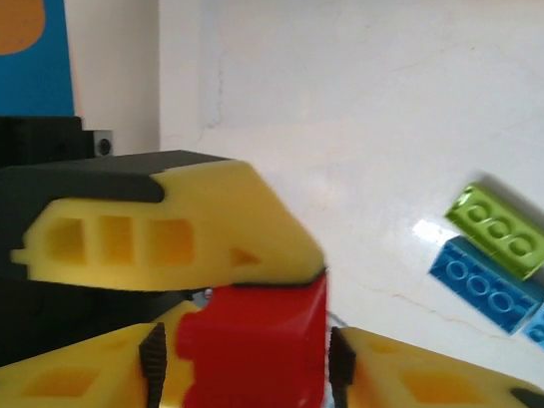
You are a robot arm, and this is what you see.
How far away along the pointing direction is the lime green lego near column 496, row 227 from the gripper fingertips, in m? Roughly 0.156 meters.
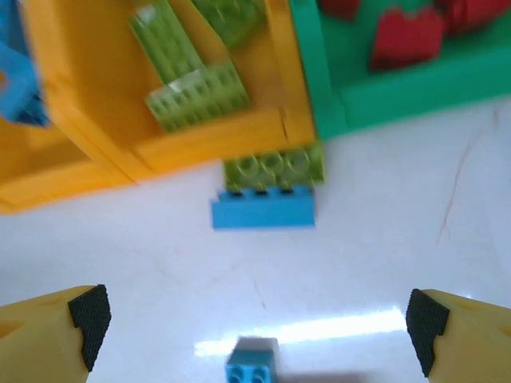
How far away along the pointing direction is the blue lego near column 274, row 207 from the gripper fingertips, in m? Roughly 0.093 meters.
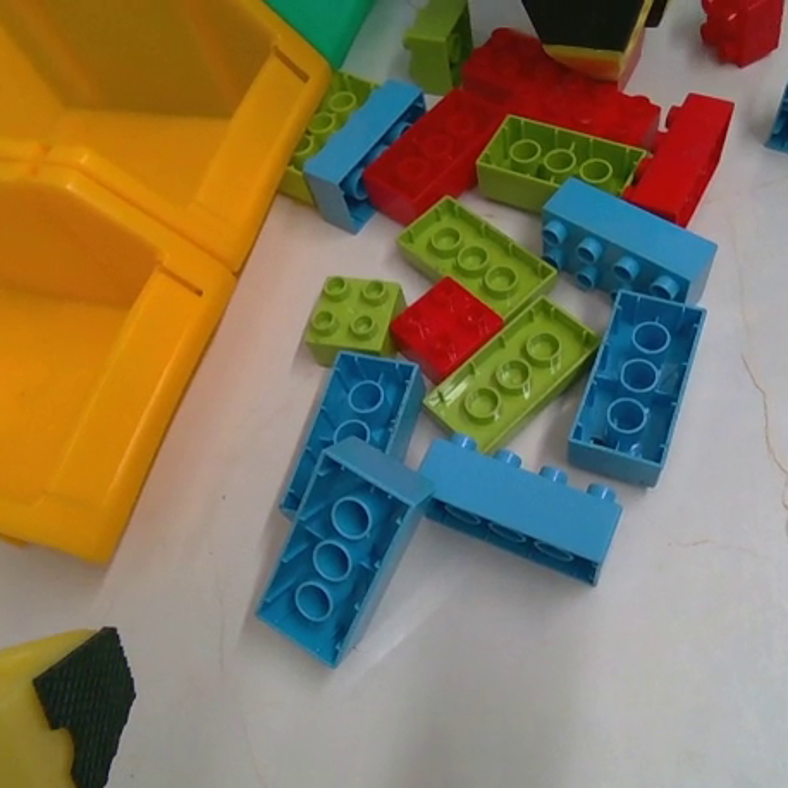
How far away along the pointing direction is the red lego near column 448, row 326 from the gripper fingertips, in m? Roughly 0.176 meters.
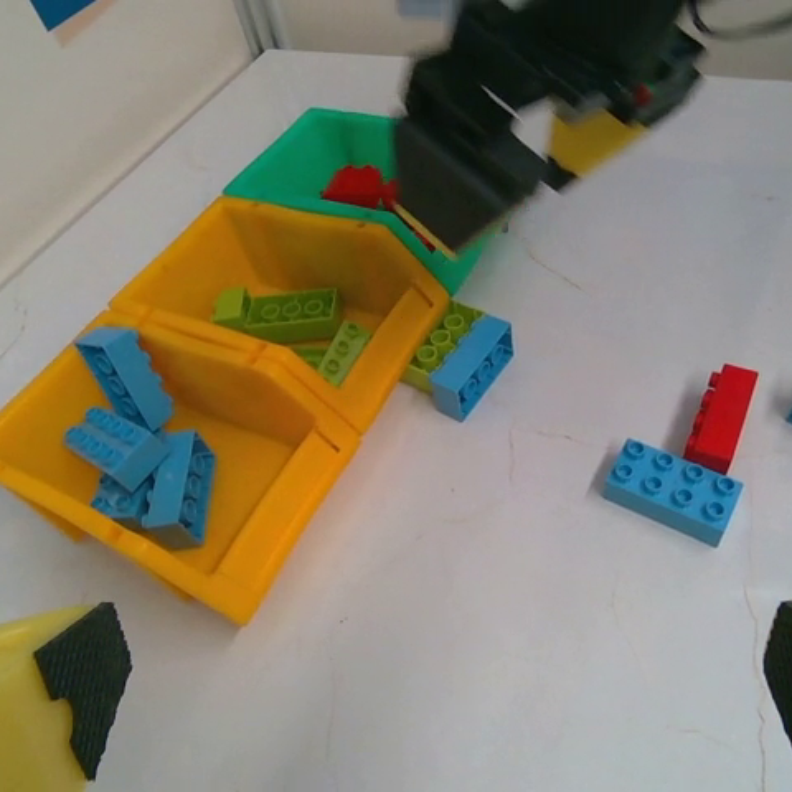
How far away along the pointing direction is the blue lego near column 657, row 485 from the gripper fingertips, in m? Roughly 0.217 meters.
